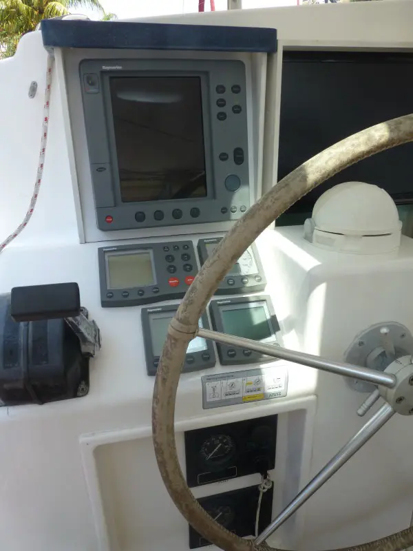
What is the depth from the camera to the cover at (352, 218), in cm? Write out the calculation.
Opposite edges: (304, 223), (401, 223)
Actual size across the line of sight ≈ 18.2 cm
Size in the image = 401 - 304 = 97 px
Focal length ≈ 380 px
Depth = focal length · actual size / size in the image = 380 · 18.2 / 97 = 71.3 cm
